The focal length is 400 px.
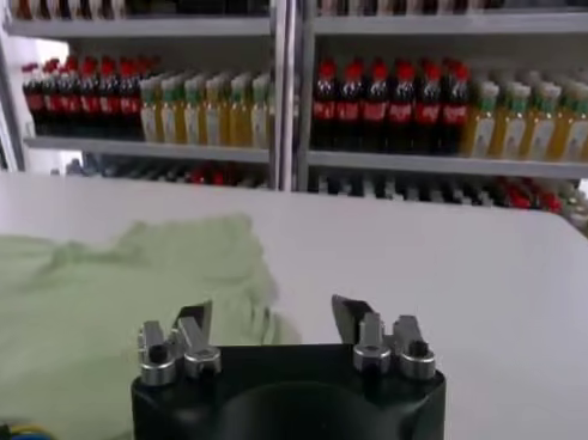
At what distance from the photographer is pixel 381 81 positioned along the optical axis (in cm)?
112.6

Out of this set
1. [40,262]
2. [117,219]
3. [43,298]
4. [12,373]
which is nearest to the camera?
[12,373]

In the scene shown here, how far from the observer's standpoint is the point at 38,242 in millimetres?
516

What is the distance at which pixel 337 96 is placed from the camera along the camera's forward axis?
1154 mm

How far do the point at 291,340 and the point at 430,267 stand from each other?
21.3cm

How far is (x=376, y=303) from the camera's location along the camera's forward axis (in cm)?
42.7

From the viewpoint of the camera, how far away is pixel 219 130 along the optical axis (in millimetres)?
1226

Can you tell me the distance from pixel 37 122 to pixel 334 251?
129.5cm

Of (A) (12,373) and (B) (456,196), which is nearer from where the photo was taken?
(A) (12,373)

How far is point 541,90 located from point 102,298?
45.54 inches

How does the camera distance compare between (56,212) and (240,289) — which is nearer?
(240,289)

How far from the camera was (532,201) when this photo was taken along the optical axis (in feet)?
3.958

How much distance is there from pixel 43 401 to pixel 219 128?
102.6 cm

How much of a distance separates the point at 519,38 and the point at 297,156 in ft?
2.657

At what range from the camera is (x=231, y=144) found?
1238 millimetres

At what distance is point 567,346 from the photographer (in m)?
0.380

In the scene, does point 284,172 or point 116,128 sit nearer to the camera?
point 284,172

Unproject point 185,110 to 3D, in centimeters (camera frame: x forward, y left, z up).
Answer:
(121.6, 34.0, 34.0)

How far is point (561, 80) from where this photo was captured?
3.795 ft

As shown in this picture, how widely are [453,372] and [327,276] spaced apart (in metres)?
0.168

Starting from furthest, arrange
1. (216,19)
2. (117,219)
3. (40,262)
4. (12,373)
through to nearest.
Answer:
(216,19), (117,219), (40,262), (12,373)

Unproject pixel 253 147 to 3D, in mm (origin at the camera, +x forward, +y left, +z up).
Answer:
(1224, 127, 223)

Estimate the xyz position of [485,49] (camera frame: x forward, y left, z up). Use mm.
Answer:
(1332, -617, 552)
